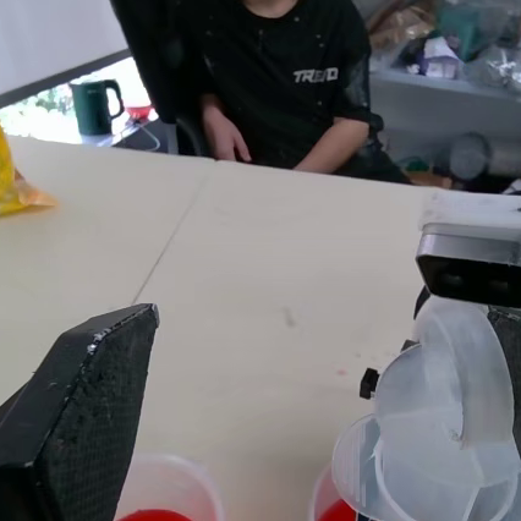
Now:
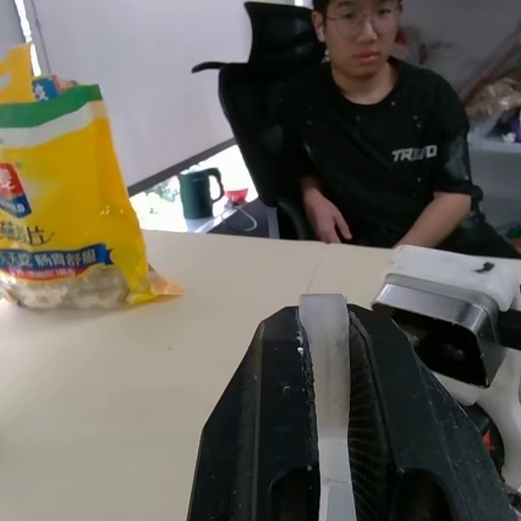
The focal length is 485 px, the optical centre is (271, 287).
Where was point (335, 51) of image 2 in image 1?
out of view
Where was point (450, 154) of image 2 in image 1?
[351, 79]
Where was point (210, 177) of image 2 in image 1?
[108, 91]
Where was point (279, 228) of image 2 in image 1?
[178, 147]
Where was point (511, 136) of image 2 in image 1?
[415, 67]
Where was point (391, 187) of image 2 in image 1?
[292, 110]
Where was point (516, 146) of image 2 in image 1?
[419, 78]
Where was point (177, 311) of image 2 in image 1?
[49, 222]
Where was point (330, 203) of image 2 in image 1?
[231, 123]
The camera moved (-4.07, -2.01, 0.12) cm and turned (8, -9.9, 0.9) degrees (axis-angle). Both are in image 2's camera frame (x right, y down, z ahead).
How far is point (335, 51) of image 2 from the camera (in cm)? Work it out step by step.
In image 1: out of view, so can't triangulate
Depth: about 92.2 cm
